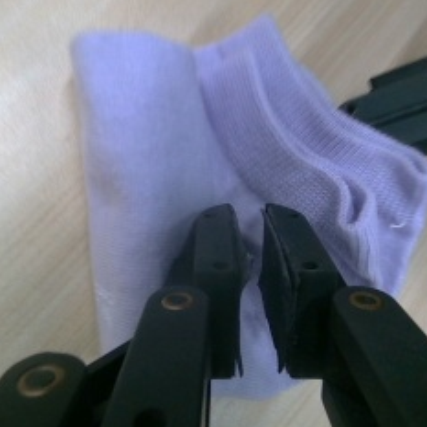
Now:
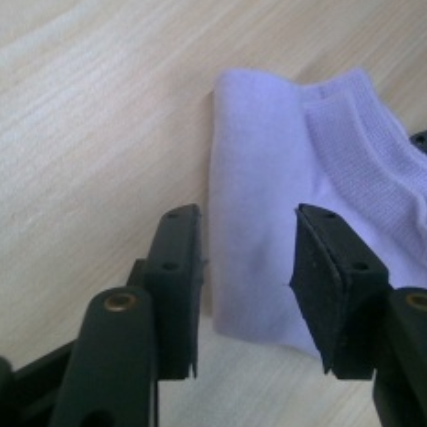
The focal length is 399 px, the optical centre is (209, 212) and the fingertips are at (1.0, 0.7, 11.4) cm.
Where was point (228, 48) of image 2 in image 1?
[88, 6]
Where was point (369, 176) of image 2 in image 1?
[281, 165]
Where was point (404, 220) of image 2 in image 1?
[327, 216]
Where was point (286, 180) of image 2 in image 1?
[189, 175]
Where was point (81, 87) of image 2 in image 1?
out of view
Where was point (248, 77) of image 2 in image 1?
[111, 42]
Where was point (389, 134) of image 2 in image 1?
[308, 106]
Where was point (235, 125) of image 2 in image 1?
[102, 112]
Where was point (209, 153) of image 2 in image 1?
[79, 154]
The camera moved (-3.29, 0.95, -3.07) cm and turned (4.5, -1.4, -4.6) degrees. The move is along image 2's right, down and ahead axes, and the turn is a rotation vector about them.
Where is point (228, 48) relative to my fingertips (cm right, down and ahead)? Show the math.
In image 1: (88, 6)
Lens distortion: small
Corrected for the turn = (88, 6) rotated by (-4.5, 1.4, 4.6) degrees = (118, 37)
Disparity in x = 118 − 228 = -110 px
Pixels from centre = 118 − 209 = -91 px
Depth = (focal length × move right − pixels from centre × move ahead) / disparity = (399 × (-3.29) − (-91) × (-3.07)) / (-110) = (-1312.71 − 279.37) / (-110) = -1592.08 / (-110) = 14.5 cm
Right of the camera = (x − centre x) × depth / focal length = (228 − 209) × 14.5 / 399 = 0.7 cm
Down from the camera = (y − centre y) × depth / focal length = (48 − 212) × 14.5 / 399 = -6.0 cm
From the fingertips = (right, down, depth) − fingertips = (0.7, -6.0, 14.5) − (1.0, 0.7, 11.4) = (-0.3, -6.7, 3.1) cm
If I closed now, would that point be between the fingertips? no
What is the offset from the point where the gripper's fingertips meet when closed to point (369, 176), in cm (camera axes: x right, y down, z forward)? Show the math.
In image 1: (281, 165)
Lens distortion: small
Corrected for the turn = (281, 165) rotated by (-4.5, 1.4, 4.6) degrees = (293, 203)
Disparity in x = 293 − 369 = -76 px
Pixels from centre = 293 − 209 = 84 px
Depth = (focal length × move right − pixels from centre × move ahead) / disparity = (399 × (-3.29) − 84 × (-3.07)) / (-76) = (-1312.71 − (-257.88)) / (-76) = -1054.83 / (-76) = 13.9 cm
Right of the camera = (x − centre x) × depth / focal length = (369 − 209) × 13.9 / 399 = 5.6 cm
Down from the camera = (y − centre y) × depth / focal length = (176 − 212) × 13.9 / 399 = -1.3 cm
From the fingertips = (right, down, depth) − fingertips = (5.6, -1.3, 13.9) − (1.0, 0.7, 11.4) = (4.6, -2.0, 2.5) cm
If I closed now, would that point be between the fingertips? no
